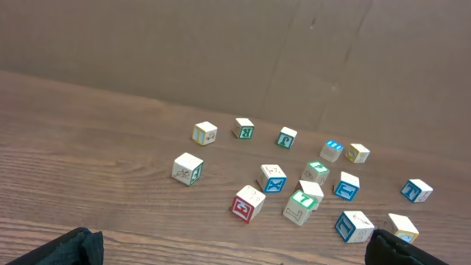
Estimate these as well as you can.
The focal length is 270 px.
Moving straight along its axis, the tool tip reaches the level of the block at (353, 226) after 190 millimetres.
To grasp the block at (353, 226), the jaws have to slide right.
The side-to-side move that centers the gripper on the pale wooden cube at (204, 130) is 34 millimetres to the left.
The along-axis distance from the fingertips to the pale wooden cube at (204, 130) works out to 354 millimetres.
